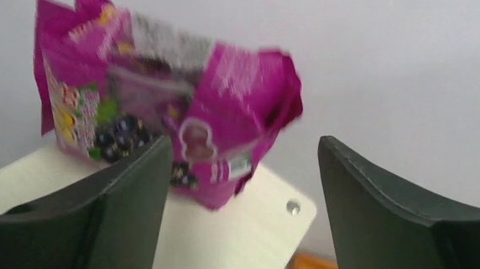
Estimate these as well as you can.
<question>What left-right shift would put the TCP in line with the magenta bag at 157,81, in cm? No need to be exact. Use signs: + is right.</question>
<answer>-5</answer>
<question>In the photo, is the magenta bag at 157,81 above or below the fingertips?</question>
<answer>above</answer>
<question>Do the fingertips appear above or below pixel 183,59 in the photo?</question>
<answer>below</answer>
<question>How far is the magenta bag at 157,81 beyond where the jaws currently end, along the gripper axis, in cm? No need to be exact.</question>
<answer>5</answer>
